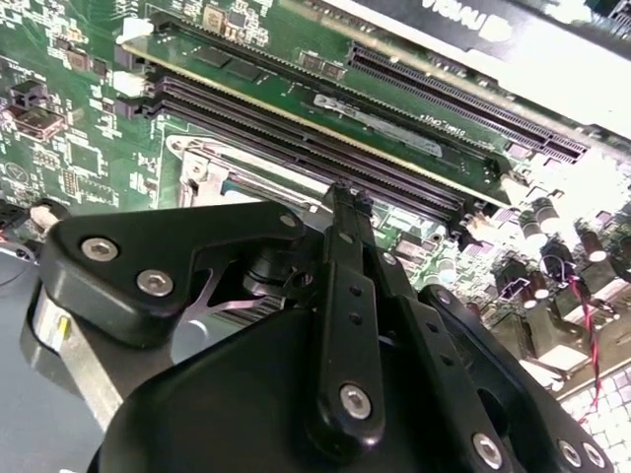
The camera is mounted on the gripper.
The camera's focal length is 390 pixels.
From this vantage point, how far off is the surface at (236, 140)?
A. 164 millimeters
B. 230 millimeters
A. 164 millimeters
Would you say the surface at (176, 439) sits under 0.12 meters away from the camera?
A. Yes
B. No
A. Yes
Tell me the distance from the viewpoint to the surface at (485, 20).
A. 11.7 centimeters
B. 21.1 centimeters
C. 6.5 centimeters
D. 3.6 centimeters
C. 6.5 centimeters
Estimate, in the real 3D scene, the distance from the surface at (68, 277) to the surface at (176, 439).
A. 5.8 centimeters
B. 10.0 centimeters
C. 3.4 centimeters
C. 3.4 centimeters
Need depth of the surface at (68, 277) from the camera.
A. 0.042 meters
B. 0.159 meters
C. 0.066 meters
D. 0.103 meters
C. 0.066 meters
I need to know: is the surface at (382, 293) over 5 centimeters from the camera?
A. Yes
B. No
A. Yes
